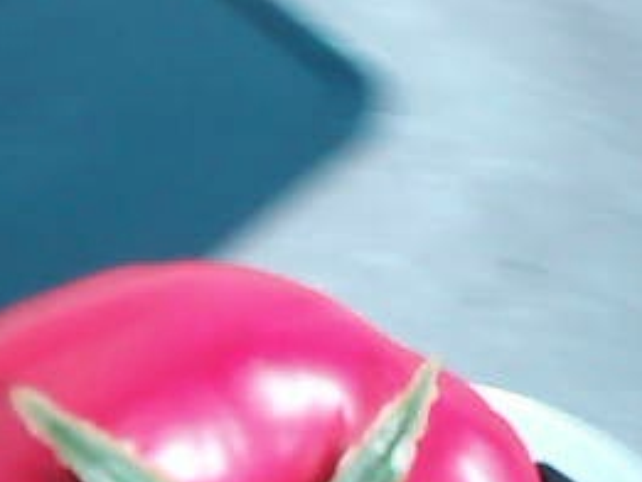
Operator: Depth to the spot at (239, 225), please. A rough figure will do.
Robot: roughly 40 centimeters
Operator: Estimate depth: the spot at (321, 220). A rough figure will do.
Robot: roughly 41 centimeters
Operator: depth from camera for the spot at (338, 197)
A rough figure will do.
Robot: roughly 42 centimeters
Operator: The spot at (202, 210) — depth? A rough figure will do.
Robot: roughly 40 centimeters
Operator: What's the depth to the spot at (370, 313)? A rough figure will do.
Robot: roughly 40 centimeters
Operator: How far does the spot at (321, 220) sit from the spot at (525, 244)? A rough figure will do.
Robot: roughly 8 centimeters
